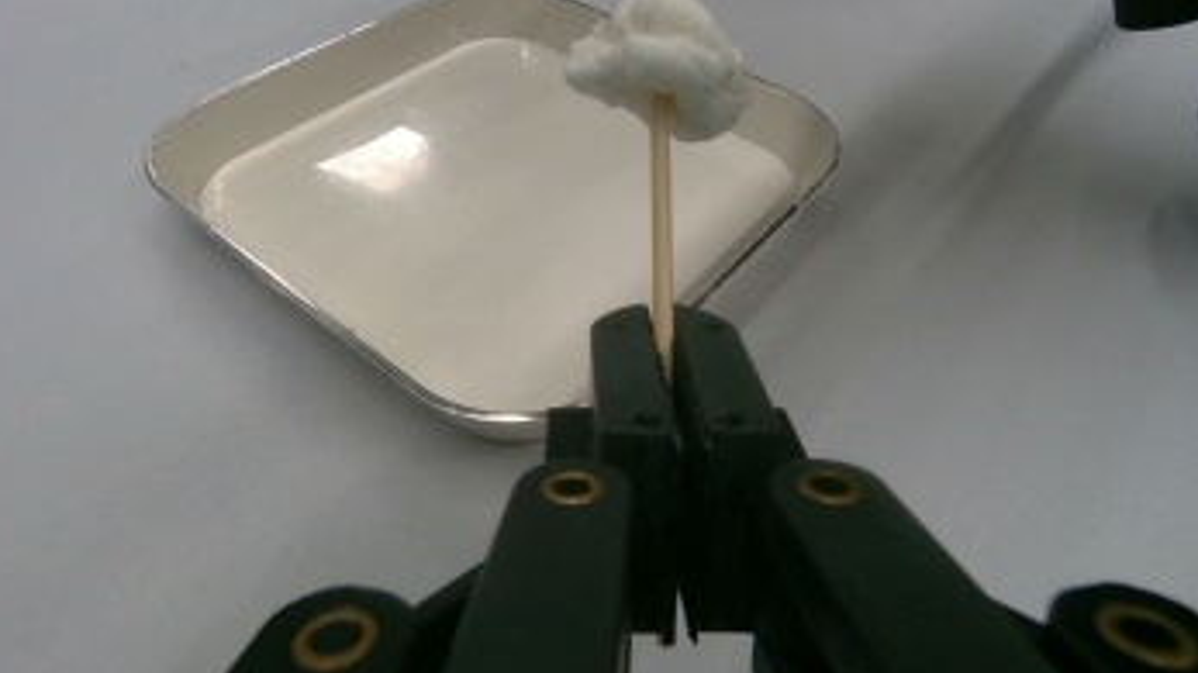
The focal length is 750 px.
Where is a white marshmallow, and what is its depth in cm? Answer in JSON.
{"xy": [657, 50], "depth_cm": 12.1}
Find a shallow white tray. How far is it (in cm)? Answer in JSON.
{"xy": [405, 170], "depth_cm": 22.1}
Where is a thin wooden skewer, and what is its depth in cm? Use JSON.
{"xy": [664, 326], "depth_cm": 10.4}
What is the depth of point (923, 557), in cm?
6.1
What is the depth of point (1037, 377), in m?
0.182
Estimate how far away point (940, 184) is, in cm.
23.3
